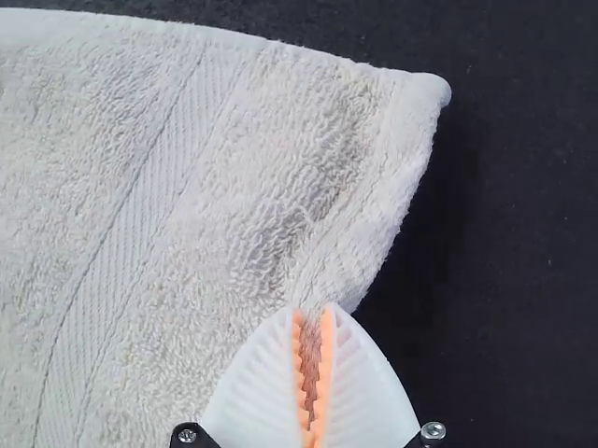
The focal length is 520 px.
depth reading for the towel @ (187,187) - 15.5 centimetres
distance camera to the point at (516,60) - 16.1 centimetres
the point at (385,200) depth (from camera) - 14.1 centimetres
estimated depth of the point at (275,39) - 16.8 centimetres
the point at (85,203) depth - 15.6 centimetres
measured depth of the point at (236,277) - 14.4 centimetres
